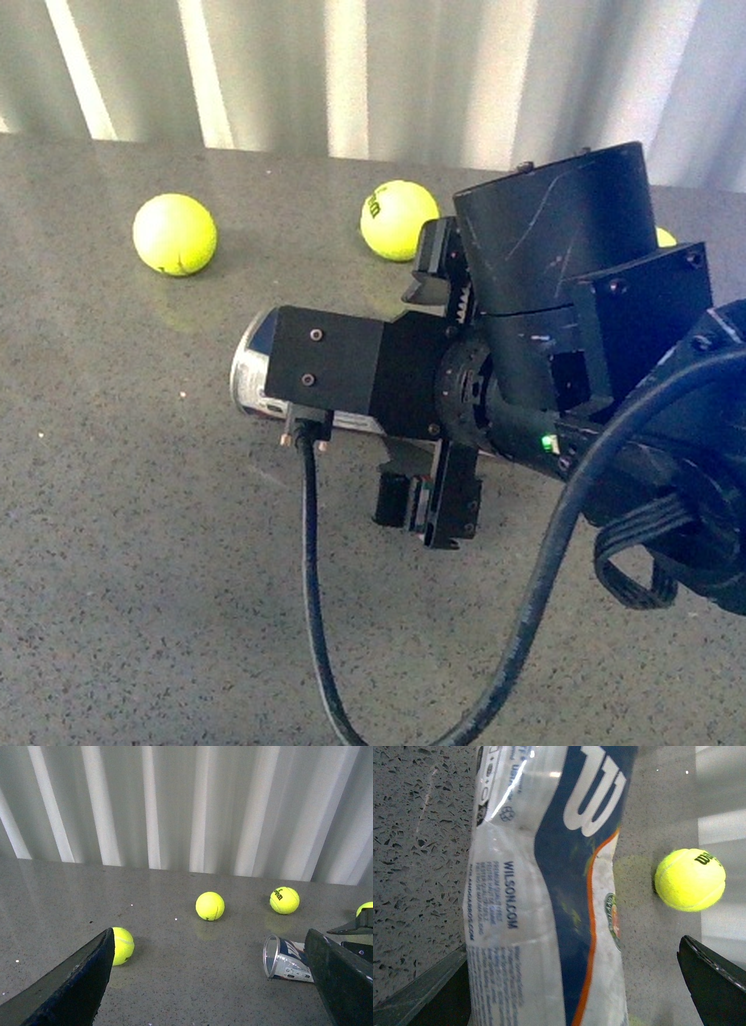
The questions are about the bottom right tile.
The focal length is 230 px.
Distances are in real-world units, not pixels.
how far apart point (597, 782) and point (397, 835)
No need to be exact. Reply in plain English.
Around 83 millimetres.

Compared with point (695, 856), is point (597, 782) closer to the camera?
Yep.

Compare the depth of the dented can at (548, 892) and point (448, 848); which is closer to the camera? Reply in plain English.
the dented can at (548, 892)

